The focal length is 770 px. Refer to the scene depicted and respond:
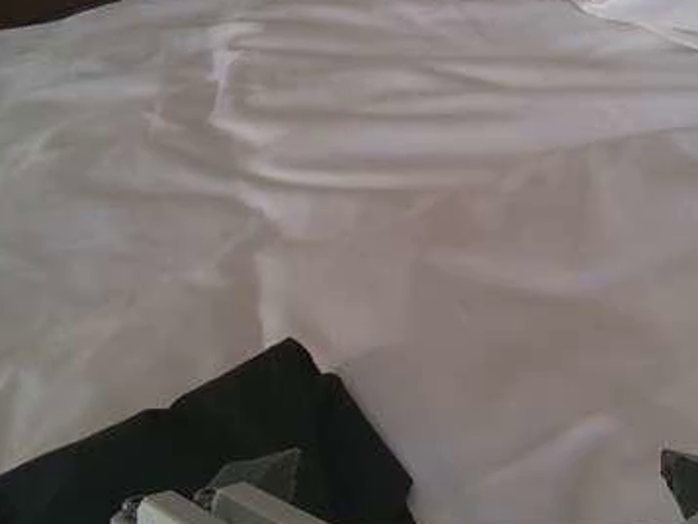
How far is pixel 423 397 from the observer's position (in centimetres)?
30.8

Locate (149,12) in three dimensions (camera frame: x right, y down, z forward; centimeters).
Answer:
(-31.2, -39.6, 127.7)

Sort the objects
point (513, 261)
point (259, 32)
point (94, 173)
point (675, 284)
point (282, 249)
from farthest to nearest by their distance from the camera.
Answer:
point (259, 32) → point (94, 173) → point (282, 249) → point (513, 261) → point (675, 284)

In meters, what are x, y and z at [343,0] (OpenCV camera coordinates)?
(-0.005, -0.299, 0.895)

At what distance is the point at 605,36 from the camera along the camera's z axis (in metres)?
0.59

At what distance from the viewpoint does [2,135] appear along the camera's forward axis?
86.8 centimetres

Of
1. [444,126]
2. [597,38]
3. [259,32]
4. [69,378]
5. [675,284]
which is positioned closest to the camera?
[675,284]

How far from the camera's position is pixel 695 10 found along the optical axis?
1.607 feet

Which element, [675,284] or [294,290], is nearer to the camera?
[675,284]

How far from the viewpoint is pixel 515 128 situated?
19.39 inches

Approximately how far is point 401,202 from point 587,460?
251 mm

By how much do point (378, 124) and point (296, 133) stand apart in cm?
7.4

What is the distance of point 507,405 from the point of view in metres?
0.29

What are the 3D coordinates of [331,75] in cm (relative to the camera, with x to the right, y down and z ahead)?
(-1.4, -16.6, 69.6)

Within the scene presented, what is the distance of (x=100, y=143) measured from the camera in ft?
2.32

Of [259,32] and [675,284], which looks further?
[259,32]

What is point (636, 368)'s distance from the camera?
276 mm

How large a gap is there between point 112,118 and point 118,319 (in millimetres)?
363

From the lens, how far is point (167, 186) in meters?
0.61

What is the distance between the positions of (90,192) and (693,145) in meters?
0.45

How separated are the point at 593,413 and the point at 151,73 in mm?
754

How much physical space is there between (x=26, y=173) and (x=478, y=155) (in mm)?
410

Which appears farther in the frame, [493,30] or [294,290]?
[493,30]
